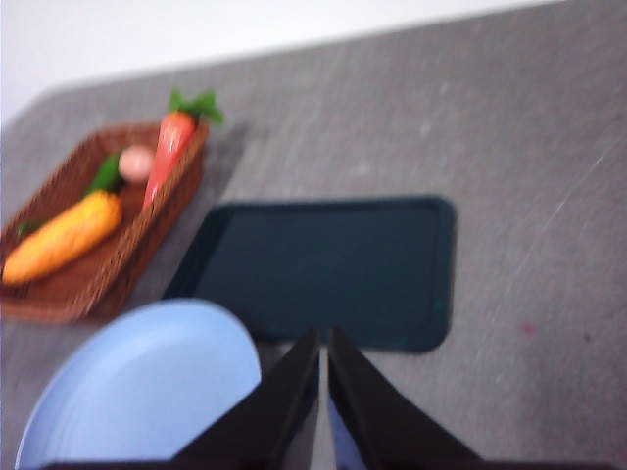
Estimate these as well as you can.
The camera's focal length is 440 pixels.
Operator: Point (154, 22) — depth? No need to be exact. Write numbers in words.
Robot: Seven hundred ninety-three millimetres
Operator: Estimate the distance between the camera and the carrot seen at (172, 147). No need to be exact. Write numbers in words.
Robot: Five hundred millimetres
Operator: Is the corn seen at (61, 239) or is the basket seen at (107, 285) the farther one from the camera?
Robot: The corn
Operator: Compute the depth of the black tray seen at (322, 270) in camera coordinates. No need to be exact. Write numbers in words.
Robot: Four hundred two millimetres
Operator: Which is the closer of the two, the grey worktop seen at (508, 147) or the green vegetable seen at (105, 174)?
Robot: The grey worktop
